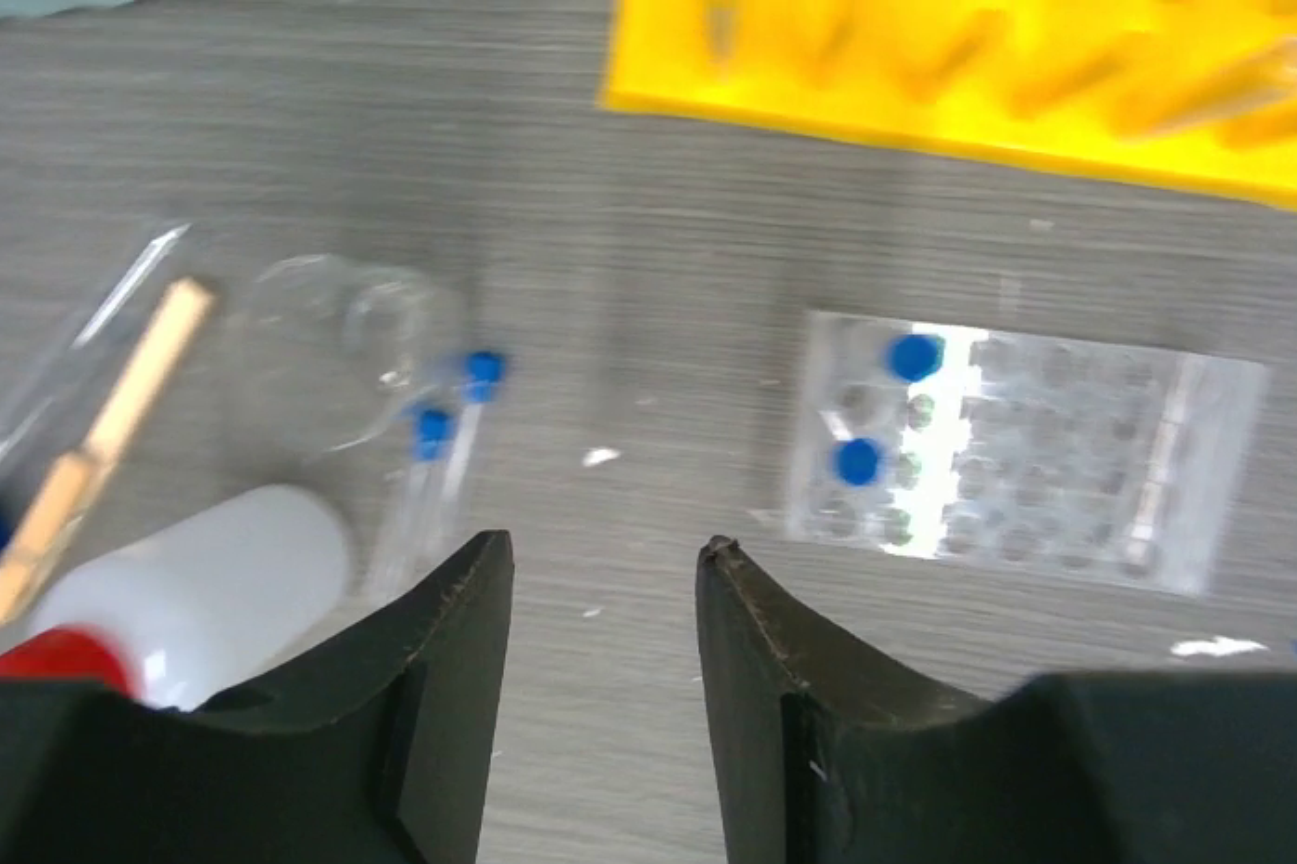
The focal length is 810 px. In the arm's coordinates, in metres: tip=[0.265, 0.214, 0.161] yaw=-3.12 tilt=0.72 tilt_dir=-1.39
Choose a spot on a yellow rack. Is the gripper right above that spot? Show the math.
Yellow rack: at (1218, 97)
Spot straight below the gripper: (661, 436)
Gap right in the image ≈ 0.146 m
Gap up in the image ≈ 0.098 m
Image right, in the arm's axes = (cos(yaw), sin(yaw)) = (cos(-3.12), sin(-3.12)) = (-1.000, -0.022)
Image up, in the arm's axes = (-sin(yaw), cos(yaw)) = (0.022, -1.000)
Move = gap right * image right + gap up * image up = 0.146 * (-1.000, -0.022) + 0.098 * (0.022, -1.000) = (-0.144, -0.101) m
New position = tip + move = (0.265, 0.214) + (-0.144, -0.101) = (0.121, 0.113) m
Distance to move = sqrt((-0.144)^2 + (-0.101)^2) = 0.176 m
Lined up (within 0.02 m)? 0.176 >= 0.02, so no
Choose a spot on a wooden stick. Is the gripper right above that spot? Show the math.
Wooden stick: at (80, 472)
Spot straight below the gripper: (661, 436)
Gap right in the image ≈ -0.229 m
Gap up in the image ≈ -0.017 m
Image right, in the arm's axes = (cos(yaw), sin(yaw)) = (cos(-3.12), sin(-3.12)) = (-1.000, -0.022)
Image up, in the arm's axes = (-sin(yaw), cos(yaw)) = (0.022, -1.000)
Move = gap right * image right + gap up * image up = -0.229 * (-1.000, -0.022) + (-0.017) * (0.022, -1.000) = (0.229, 0.022) m
New position = tip + move = (0.265, 0.214) + (0.229, 0.022) = (0.494, 0.236) m
Distance to move = sqrt(0.229^2 + 0.022^2) = 0.230 m
Lined up (within 0.02 m)? 0.230 >= 0.02, so no
